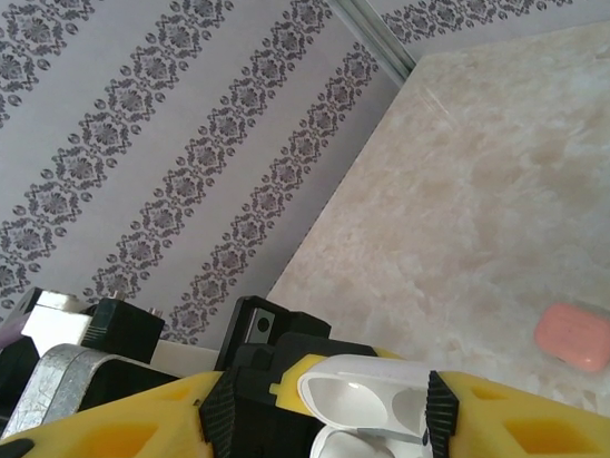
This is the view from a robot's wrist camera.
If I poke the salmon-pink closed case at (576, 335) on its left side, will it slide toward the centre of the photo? No.
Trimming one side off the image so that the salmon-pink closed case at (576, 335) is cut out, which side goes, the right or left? Right.
